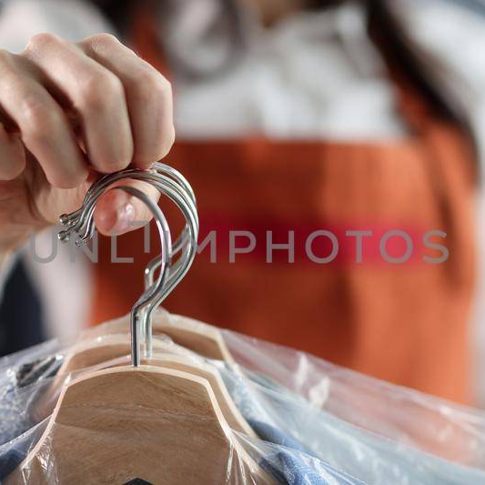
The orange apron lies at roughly 0.894 m from the camera.
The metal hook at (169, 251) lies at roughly 0.445 m from the camera.
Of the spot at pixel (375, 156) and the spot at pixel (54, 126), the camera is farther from the spot at pixel (375, 156).
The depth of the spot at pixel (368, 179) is 0.902 m.
